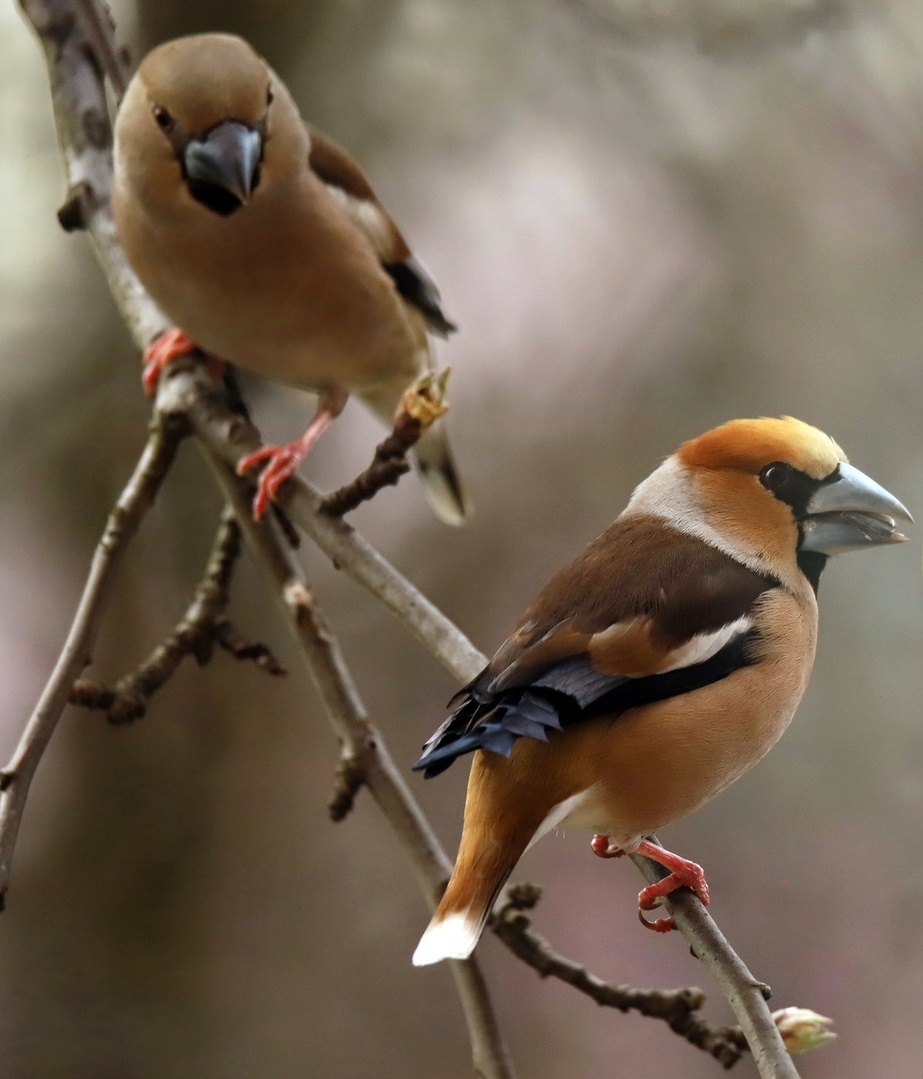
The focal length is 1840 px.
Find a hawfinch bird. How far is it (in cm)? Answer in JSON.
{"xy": [655, 660], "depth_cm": 41.3}
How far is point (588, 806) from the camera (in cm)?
41.7
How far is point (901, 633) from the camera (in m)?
0.483
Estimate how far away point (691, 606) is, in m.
0.423
